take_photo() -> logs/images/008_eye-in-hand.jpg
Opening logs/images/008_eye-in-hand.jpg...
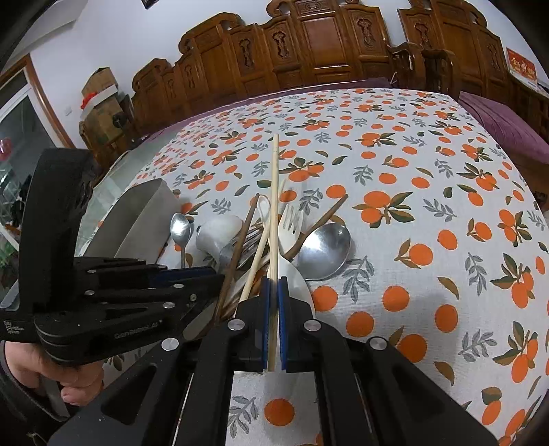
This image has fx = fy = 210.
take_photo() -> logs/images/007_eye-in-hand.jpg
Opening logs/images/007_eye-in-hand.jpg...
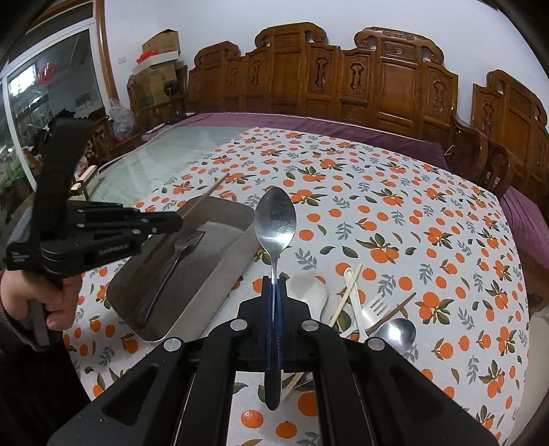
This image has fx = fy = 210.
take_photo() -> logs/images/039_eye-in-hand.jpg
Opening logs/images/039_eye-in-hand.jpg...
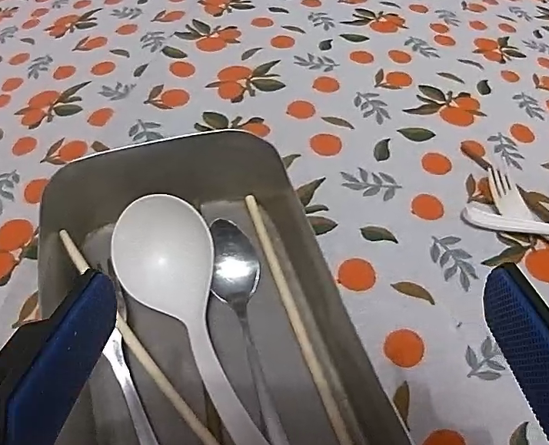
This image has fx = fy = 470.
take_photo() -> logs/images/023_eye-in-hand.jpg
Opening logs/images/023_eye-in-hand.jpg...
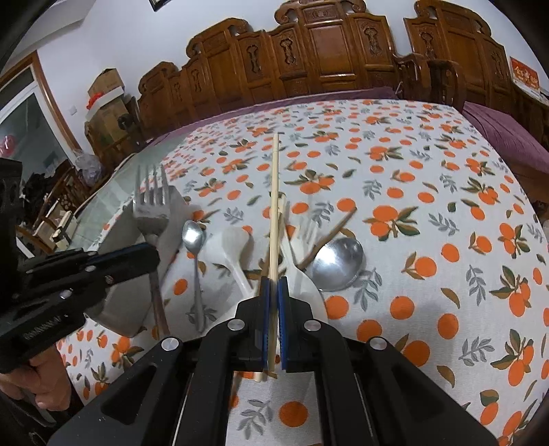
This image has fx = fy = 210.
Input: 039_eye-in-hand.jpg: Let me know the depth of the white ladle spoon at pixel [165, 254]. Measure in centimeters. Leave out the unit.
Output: 23.1
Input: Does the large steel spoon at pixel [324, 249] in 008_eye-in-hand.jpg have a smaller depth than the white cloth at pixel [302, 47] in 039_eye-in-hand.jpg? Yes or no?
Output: Yes
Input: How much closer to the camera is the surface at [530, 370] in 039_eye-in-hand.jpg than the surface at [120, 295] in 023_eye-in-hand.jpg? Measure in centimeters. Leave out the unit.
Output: 8.2
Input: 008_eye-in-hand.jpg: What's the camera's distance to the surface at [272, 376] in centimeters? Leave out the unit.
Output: 12.1
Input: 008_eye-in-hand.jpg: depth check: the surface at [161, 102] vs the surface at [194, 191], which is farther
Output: surface at [161, 102]
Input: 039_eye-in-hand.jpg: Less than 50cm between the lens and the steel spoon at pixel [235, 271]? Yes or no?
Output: Yes
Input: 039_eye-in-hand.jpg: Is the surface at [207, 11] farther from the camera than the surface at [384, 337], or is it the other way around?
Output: surface at [207, 11]
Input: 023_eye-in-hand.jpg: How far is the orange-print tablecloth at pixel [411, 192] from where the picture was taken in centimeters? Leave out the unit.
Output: 20.5
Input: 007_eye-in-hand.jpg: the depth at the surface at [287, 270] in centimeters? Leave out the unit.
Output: 26.7
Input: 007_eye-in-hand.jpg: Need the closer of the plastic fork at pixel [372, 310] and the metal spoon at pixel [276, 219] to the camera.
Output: metal spoon
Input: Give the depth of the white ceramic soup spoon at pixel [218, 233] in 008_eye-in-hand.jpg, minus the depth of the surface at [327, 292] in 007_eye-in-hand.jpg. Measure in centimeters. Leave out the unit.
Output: -3.4
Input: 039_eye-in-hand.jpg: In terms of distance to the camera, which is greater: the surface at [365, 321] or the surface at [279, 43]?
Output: surface at [279, 43]
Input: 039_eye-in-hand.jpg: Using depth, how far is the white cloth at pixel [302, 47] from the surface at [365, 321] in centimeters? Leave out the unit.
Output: 25.7
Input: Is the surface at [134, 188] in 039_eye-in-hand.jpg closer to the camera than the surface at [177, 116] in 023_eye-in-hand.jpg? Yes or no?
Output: Yes
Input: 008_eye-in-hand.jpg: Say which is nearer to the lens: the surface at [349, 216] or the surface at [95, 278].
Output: surface at [95, 278]
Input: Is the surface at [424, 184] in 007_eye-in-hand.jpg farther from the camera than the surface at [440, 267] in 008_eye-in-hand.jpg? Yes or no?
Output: Yes
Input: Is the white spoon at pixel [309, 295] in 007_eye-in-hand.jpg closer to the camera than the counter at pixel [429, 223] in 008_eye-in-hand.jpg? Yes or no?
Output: No
